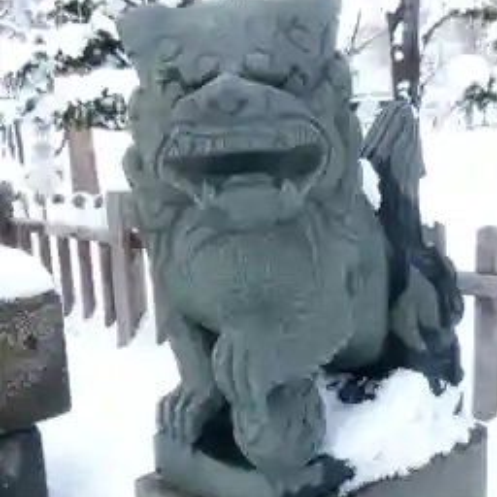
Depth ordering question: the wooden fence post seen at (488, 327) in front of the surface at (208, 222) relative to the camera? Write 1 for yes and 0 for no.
0
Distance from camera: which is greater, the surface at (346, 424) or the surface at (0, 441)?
The surface at (0, 441)
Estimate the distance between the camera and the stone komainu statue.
~2.01 meters
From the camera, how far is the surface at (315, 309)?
~2.08 meters
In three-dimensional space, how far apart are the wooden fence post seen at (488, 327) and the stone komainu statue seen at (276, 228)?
~2.34 meters
